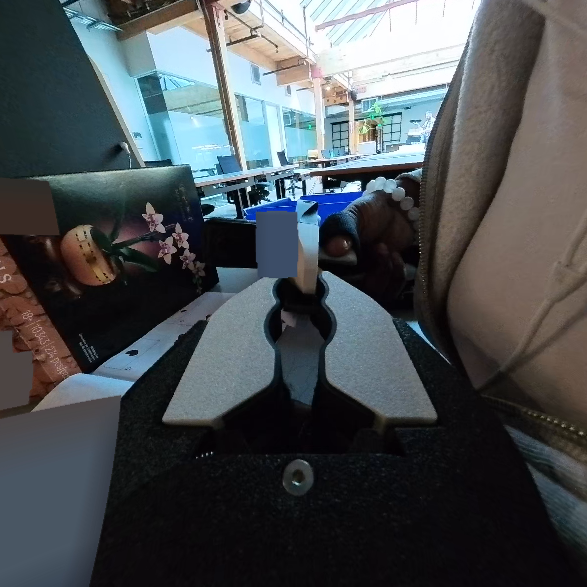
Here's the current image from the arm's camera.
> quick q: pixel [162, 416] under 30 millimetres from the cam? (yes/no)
no
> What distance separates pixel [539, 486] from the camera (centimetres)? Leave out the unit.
6.7
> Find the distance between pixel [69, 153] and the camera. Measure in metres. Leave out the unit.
0.363
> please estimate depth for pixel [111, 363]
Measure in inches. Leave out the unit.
11.6
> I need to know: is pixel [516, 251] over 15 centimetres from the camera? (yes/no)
no
